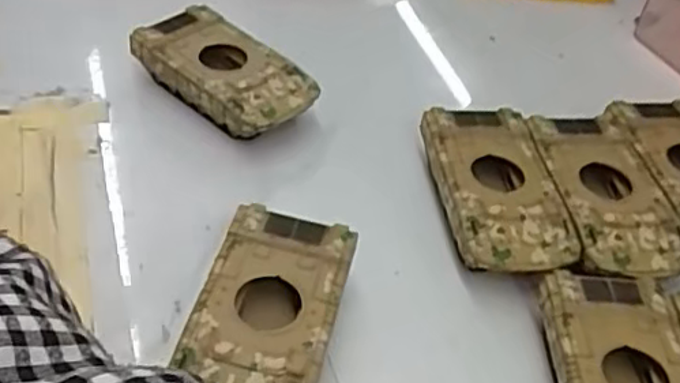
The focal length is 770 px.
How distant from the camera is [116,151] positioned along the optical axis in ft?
1.194

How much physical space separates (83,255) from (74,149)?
0.225 ft

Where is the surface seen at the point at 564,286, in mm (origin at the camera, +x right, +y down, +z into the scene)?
(88, 37, 304)

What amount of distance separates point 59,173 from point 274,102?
10.5cm

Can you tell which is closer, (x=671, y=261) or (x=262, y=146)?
(x=671, y=261)

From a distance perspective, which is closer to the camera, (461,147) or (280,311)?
(280,311)

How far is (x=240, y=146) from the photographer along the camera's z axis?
1.245ft

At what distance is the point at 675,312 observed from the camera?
0.990 ft

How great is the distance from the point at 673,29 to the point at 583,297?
29.1cm

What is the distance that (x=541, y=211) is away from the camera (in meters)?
0.335

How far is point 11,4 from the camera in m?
0.560

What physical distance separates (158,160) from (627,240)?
0.215 metres

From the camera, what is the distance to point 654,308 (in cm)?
30.1

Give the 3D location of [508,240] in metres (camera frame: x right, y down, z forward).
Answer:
(0.070, 0.020, 0.323)

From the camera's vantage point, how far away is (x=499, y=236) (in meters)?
0.323

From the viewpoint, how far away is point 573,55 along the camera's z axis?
47.2 cm

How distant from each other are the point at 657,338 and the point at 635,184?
0.087m

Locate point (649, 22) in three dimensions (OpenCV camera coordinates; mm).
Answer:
(203, -111, 508)

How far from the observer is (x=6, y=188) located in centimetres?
33.6

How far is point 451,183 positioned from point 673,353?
11.2 centimetres

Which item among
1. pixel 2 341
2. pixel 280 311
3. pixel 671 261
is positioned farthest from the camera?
pixel 671 261

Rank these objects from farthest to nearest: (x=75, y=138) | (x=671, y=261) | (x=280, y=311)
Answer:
(x=75, y=138)
(x=671, y=261)
(x=280, y=311)

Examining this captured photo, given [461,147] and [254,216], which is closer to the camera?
[254,216]
